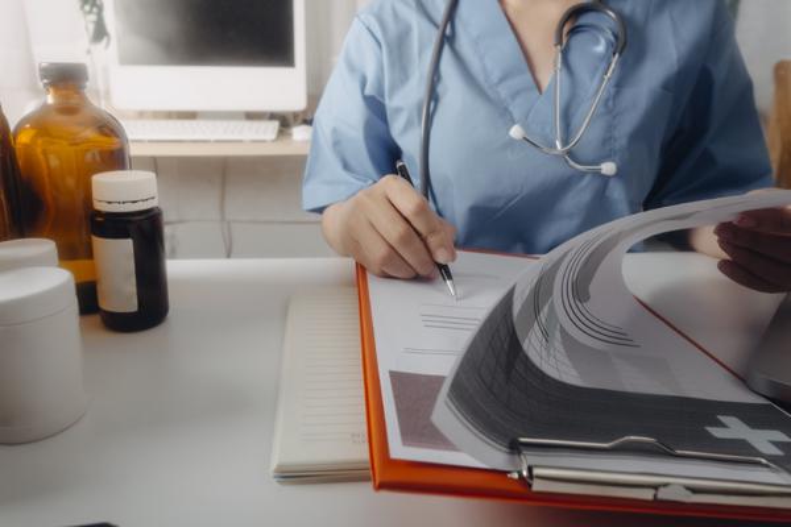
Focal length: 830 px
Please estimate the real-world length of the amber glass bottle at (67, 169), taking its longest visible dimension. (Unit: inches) around 7.0 in
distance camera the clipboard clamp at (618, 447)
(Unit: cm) Roughly 38.5 cm.
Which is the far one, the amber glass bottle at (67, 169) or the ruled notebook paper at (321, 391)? the amber glass bottle
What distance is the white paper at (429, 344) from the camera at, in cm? I'd say 46.9 cm.
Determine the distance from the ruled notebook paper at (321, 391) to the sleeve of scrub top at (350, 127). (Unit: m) ~0.387 m
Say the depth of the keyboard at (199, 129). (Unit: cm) The keyboard at (199, 129) sits about 147.1 cm away.
